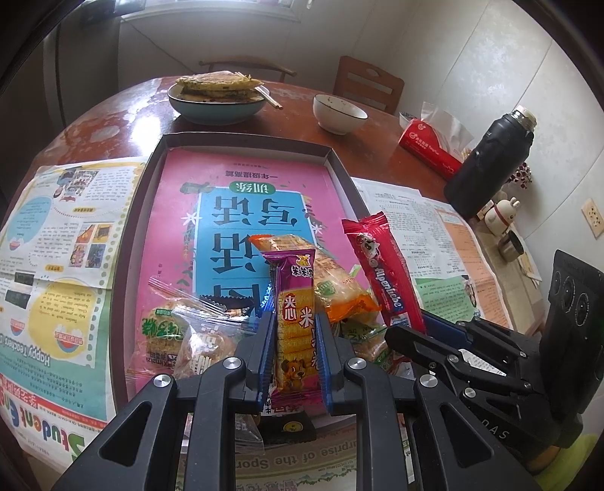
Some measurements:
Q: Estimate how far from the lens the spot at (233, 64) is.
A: 83.2 centimeters
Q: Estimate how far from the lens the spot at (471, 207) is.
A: 39.1 centimeters
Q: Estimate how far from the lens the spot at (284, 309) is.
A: 11.4 centimeters
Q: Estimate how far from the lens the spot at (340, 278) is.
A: 15.2 centimeters
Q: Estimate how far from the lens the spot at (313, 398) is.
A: 10.5 centimeters
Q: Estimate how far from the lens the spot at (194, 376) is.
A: 7.4 centimeters
